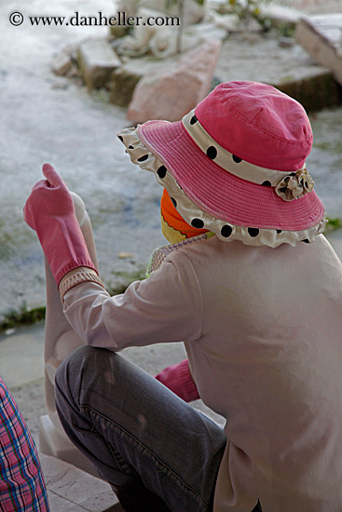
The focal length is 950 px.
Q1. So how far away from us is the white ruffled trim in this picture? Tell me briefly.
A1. Roughly 1.4 m.

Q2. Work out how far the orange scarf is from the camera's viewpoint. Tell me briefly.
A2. About 1.5 m.

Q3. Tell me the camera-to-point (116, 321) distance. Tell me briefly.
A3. Approximately 1.5 m.

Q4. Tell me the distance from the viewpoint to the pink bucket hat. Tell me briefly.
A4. Maybe 1.4 m.

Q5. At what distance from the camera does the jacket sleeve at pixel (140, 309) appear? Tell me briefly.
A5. About 1.4 m.

